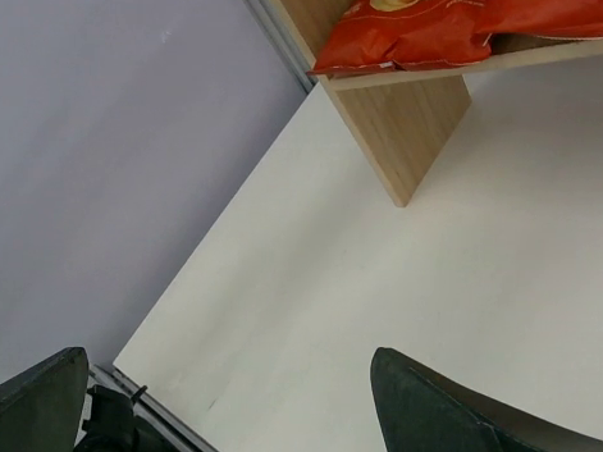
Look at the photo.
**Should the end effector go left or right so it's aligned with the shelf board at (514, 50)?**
Right, no doubt.

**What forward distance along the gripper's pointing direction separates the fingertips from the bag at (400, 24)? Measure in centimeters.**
Around 39.2 centimeters forward.

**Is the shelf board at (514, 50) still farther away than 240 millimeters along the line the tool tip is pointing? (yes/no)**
yes

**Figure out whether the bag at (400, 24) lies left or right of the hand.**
Right, no doubt.

